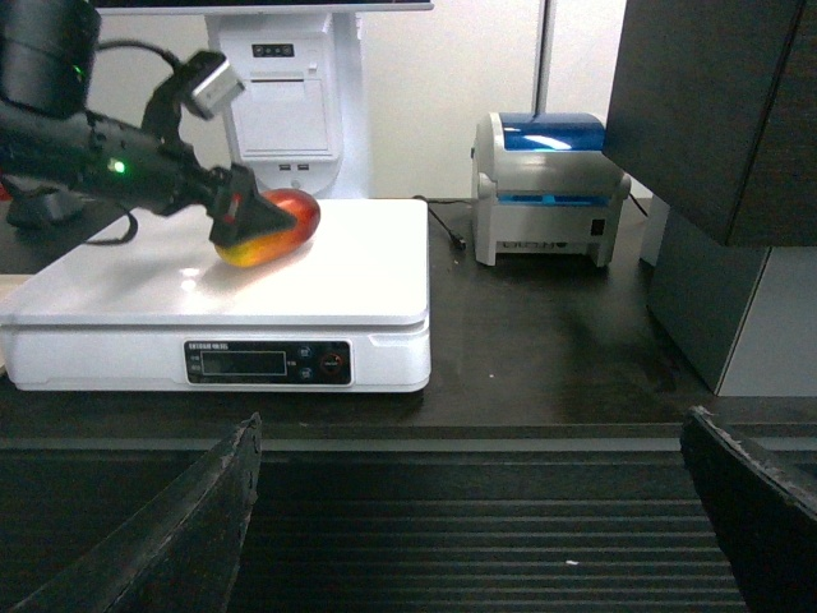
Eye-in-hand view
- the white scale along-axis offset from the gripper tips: 26 centimetres
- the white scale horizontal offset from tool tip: 22 centimetres to the left
